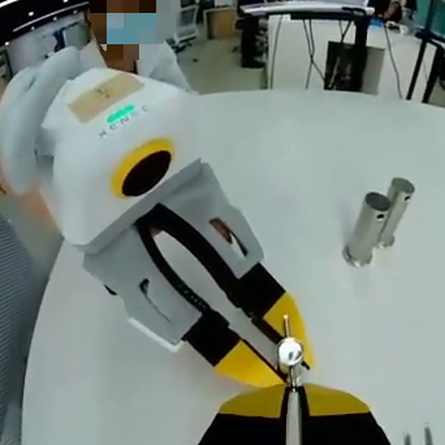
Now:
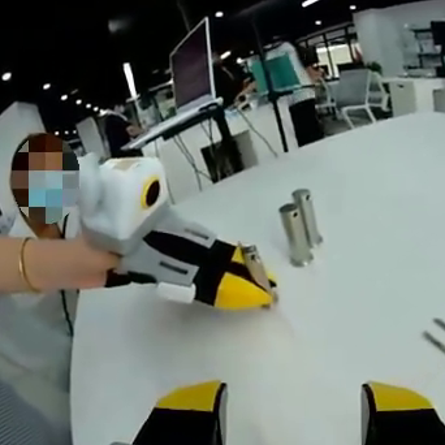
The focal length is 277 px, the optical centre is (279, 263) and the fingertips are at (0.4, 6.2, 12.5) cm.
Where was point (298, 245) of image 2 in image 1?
[364, 241]
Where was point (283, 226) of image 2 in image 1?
[361, 212]
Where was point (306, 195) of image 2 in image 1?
[407, 195]
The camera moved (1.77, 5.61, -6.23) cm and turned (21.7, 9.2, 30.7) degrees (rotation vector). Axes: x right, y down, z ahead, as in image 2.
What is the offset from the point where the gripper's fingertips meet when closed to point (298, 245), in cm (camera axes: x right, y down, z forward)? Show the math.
In image 1: (364, 241)
Lens distortion: small
Without the rotation = (364, 241) rotated by (-21.7, -9.2, -30.7) degrees = (325, 314)
Disparity in y = 314 − 245 = 69 px
Pixels from centre = 314 − 263 = 51 px
Depth = (focal length × move down − pixels from centre × move ahead) ÷ disparity = (277 × 5.61 − 51 × (-6.23)) ÷ 69 = (1553.97 − (-317.73)) ÷ 69 = 1871.7 ÷ 69 = 27.1 cm
Right of the camera = (x − centre x) × depth ÷ focal length = (298 − 279) × 27.1 ÷ 277 = 1.9 cm
Down from the camera = (y − centre y) × depth ÷ focal length = (245 − 263) × 27.1 ÷ 277 = -1.8 cm
Offset = (right, down, depth) − fingertips = (1.9, -1.8, 27.1) − (0.4, 6.2, 12.5) = (1.5, -8.0, 14.6) cm
Between the fingers? no
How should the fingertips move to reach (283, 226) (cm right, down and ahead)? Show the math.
In image 1: (361, 212)
Lens distortion: small
Without the rotation = (361, 212) rotated by (-21.7, -9.2, -30.7) degrees = (306, 291)
Disparity in y = 291 − 226 = 65 px
Pixels from centre = 291 − 263 = 28 px
Depth = (focal length × move down − pixels from centre × move ahead) ÷ disparity = (277 × 5.61 − 28 × (-6.23)) ÷ 65 = (1553.97 − (-174.44)) ÷ 65 = 1728.41 ÷ 65 = 26.6 cm
Right of the camera = (x − centre x) × depth ÷ focal length = (283 − 279) × 26.6 ÷ 277 = 0.4 cm
Down from the camera = (y − centre y) × depth ÷ focal length = (226 − 263) × 26.6 ÷ 277 = -3.6 cm
Offset = (right, down, depth) − fingertips = (0.4, -3.6, 26.6) − (0.4, 6.2, 12.5) = (0.0, -9.8, 14.1) cm
Between the fingers? no
